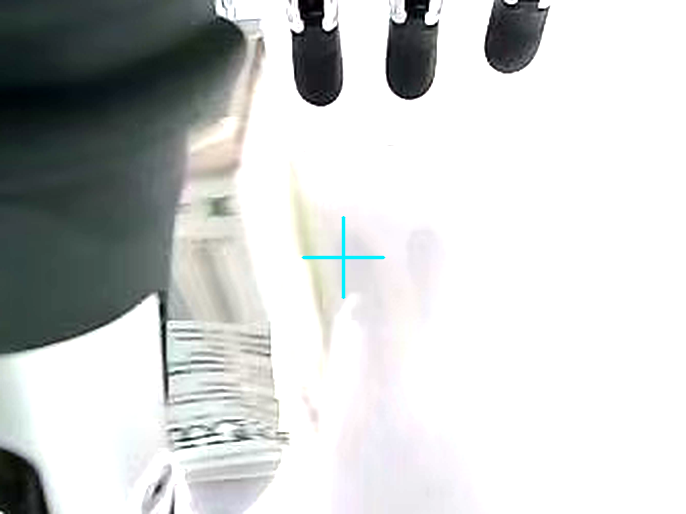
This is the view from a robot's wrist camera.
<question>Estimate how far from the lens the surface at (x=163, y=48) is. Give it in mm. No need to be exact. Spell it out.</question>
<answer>Sixty-one millimetres.</answer>
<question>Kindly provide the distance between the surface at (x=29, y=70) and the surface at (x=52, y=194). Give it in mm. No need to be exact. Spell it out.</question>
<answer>Eleven millimetres.</answer>
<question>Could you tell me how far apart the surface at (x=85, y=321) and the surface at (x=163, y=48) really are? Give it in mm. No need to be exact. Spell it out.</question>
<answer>Twenty-nine millimetres.</answer>
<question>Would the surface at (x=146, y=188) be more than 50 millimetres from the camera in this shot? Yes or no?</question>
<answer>Yes.</answer>
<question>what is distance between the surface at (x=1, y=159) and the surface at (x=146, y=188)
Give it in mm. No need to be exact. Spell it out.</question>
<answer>Fourteen millimetres.</answer>
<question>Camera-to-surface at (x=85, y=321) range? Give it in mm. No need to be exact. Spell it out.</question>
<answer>Sixty-seven millimetres.</answer>
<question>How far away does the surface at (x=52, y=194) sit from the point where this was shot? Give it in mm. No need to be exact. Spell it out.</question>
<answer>Fifty-nine millimetres.</answer>
